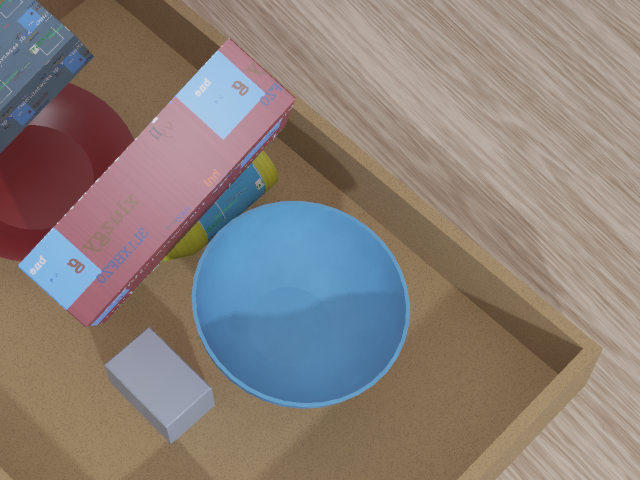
Quick check: width of the block near (160, 385)? Reply in plain English.
=> Width-wise, the block near (160, 385) comes in at 0.054 meters.
length the block near (160, 385) please
Reply in plain English.
=> The true length of the block near (160, 385), not its pixel size, is 0.082 meters.
